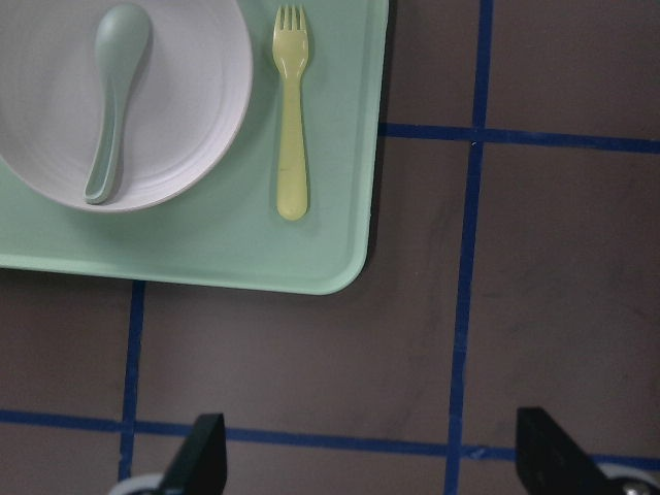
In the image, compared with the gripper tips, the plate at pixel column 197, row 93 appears higher.
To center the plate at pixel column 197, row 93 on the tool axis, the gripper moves 0.11 meters to the left and 0.15 meters up.
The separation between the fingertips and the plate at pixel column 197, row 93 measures 0.28 meters.
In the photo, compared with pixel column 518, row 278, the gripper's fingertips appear lower.
